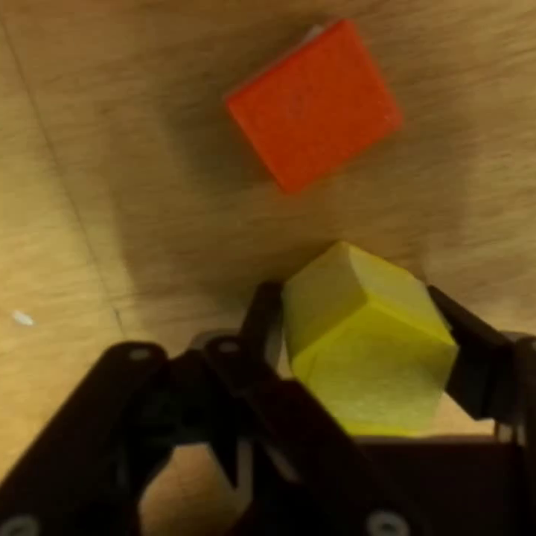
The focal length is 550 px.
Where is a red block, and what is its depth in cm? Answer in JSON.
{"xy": [314, 108], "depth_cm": 12.3}
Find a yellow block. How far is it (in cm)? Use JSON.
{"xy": [374, 361], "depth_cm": 12.8}
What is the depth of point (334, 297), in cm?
13.3
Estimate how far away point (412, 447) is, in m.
0.094
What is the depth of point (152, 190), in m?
0.150
